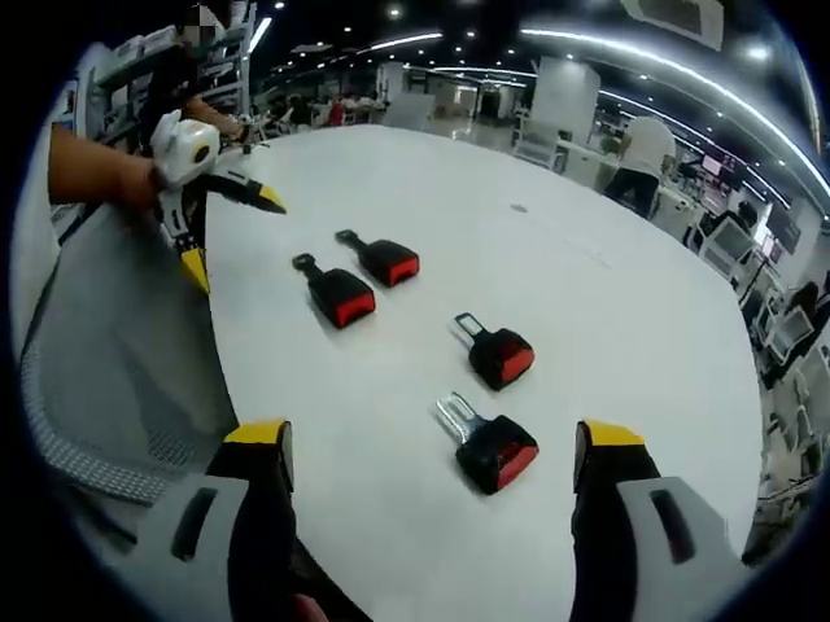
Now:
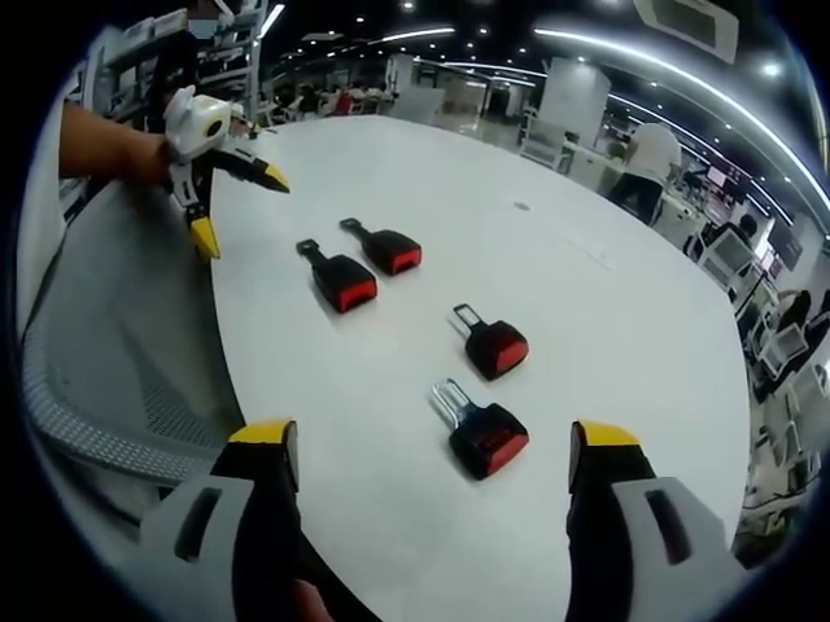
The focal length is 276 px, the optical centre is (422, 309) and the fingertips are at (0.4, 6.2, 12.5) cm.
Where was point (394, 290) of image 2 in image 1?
[394, 302]
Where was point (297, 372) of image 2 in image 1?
[297, 391]
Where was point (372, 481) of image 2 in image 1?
[378, 498]
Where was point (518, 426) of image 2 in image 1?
[526, 438]
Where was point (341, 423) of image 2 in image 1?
[344, 440]
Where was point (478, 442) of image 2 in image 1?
[487, 456]
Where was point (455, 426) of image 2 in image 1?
[462, 441]
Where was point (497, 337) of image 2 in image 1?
[501, 346]
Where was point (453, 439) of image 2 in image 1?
[460, 454]
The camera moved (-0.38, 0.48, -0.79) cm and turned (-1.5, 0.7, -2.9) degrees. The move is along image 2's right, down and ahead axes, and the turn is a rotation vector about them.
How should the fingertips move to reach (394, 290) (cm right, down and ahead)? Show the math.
In image 1: (394, 302)
Lens distortion: small
With the camera's turn undone = (394, 302) rotated by (1.5, -0.7, 2.9) degrees = (391, 293)
Parallax in x = 391 - 394 = -3 px, too small to triangulate
Depth: about 34.5 cm
Right of the camera = (x - centre x) * depth / focal length = (394 - 422) * 34.5 / 276 = -3.5 cm
Down from the camera = (y - centre y) * depth / focal length = (290 - 309) * 34.5 / 276 = -2.4 cm
From the fingertips = (right, down, depth) - fingertips = (-3.5, -2.4, 34.5) - (0.4, 6.2, 12.5) = (-3.9, -8.6, 22.0) cm
If I closed now, would that point be between the fingertips? no
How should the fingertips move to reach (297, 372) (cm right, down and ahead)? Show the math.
In image 1: (297, 391)
Lens distortion: small
With the camera's turn undone = (297, 391) rotated by (1.5, -0.7, 2.9) degrees = (290, 377)
Parallax in x = 290 - 297 = -7 px, too small to triangulate
Depth: about 24.1 cm
Right of the camera: about -12.0 cm
Down from the camera: about 6.0 cm
From the fingertips = (right, down, depth) - fingertips = (-12.0, 6.0, 24.1) - (0.4, 6.2, 12.5) = (-12.4, -0.2, 11.6) cm
If I closed now, would that point be between the fingertips? no
